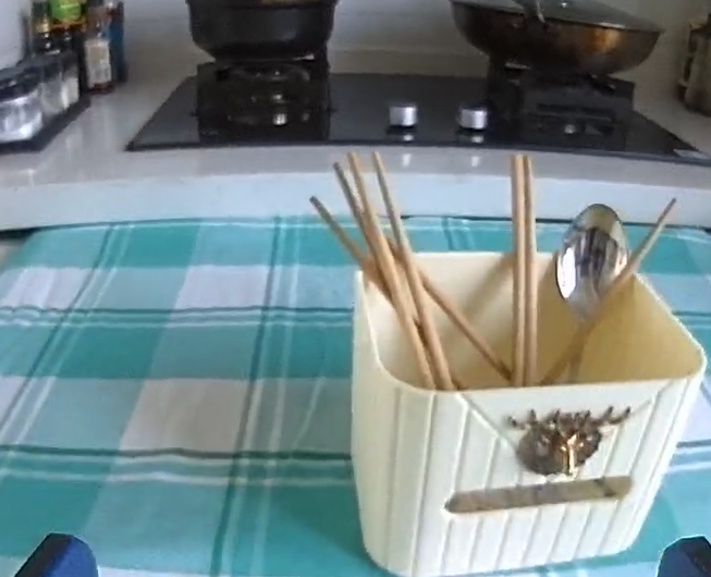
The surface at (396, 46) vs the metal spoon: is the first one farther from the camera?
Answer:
Yes.
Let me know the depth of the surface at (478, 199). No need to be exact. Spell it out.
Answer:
Seventy-one centimetres.
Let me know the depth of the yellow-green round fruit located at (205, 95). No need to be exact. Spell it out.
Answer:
Not in frame.
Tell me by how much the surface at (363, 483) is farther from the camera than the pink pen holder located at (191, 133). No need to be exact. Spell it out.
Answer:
No pink pen holder visible.
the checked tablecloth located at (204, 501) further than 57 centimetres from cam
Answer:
No.
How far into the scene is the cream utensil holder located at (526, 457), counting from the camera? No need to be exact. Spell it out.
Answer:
Twenty-eight centimetres.
